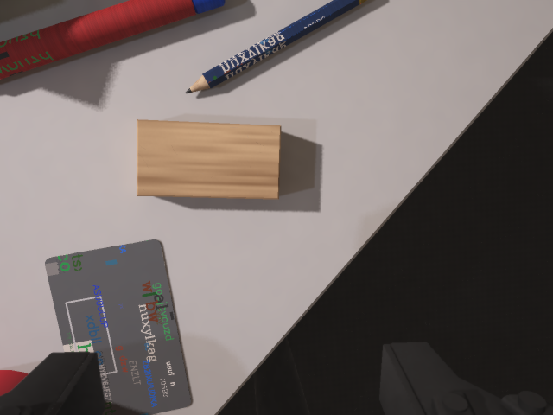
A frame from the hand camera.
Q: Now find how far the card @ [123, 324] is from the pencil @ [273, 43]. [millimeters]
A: roughly 151 millimeters
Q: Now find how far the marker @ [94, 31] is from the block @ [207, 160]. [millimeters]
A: roughly 72 millimeters
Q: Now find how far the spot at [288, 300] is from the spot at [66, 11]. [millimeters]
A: roughly 169 millimeters
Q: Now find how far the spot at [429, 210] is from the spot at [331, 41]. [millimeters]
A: roughly 996 millimeters
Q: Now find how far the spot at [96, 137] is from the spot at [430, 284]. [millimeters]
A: roughly 1097 millimeters
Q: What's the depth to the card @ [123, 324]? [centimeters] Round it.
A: roughly 19 centimeters
